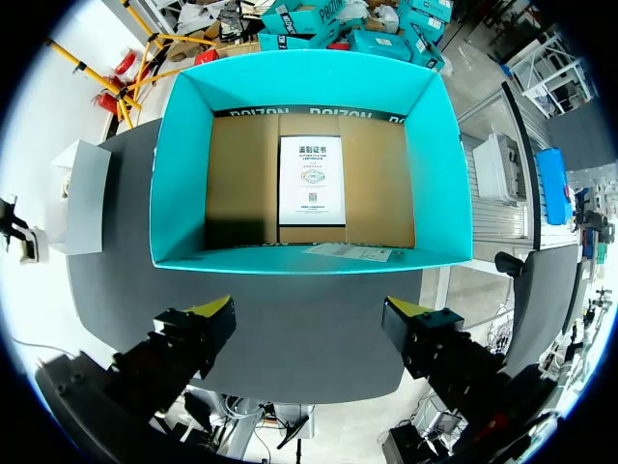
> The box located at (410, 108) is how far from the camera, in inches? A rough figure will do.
12
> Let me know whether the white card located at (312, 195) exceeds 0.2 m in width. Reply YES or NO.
NO
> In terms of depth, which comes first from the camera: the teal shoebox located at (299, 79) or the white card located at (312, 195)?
teal shoebox
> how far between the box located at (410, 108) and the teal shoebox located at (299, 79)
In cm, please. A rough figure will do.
21
